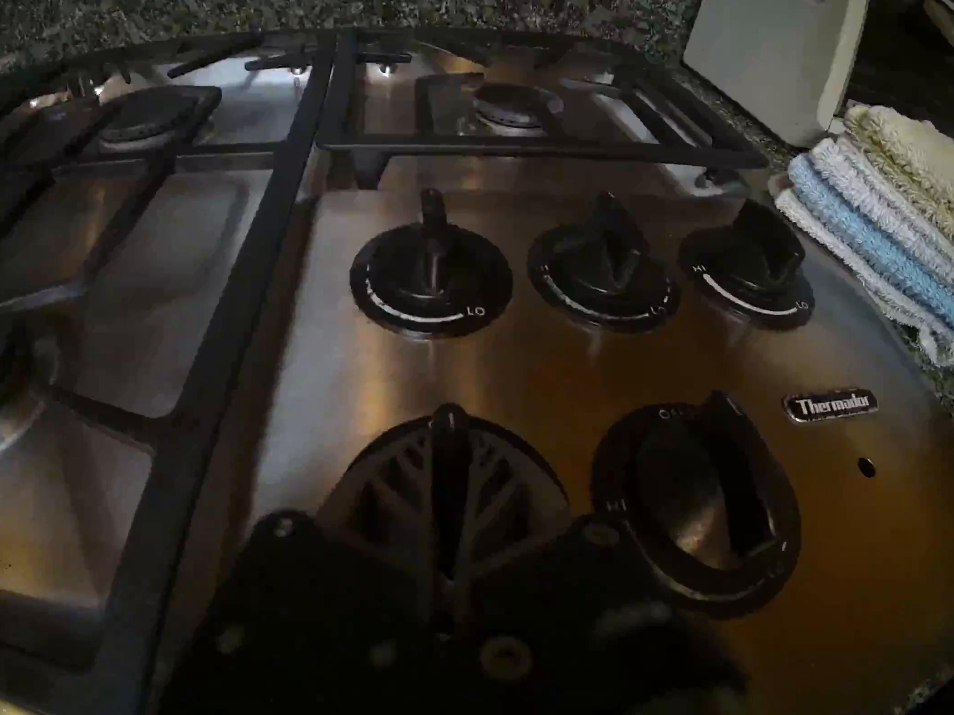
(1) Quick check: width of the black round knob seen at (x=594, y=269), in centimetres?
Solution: Just about 4.1cm.
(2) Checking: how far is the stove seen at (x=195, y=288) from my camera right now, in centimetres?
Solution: 20.2cm from the camera.
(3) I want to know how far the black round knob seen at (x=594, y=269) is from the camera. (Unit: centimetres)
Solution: 18.0cm, roughly.
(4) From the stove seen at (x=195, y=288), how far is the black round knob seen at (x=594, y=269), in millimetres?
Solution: 181mm or so.
